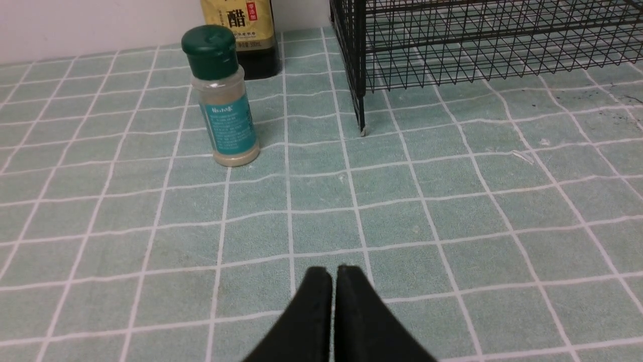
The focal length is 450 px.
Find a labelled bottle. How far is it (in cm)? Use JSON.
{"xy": [208, 44], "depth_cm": 30.3}
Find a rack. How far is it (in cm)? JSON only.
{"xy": [418, 43], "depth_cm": 48.3}
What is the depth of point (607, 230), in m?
0.30
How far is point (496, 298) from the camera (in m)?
0.27
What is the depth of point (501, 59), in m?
0.47
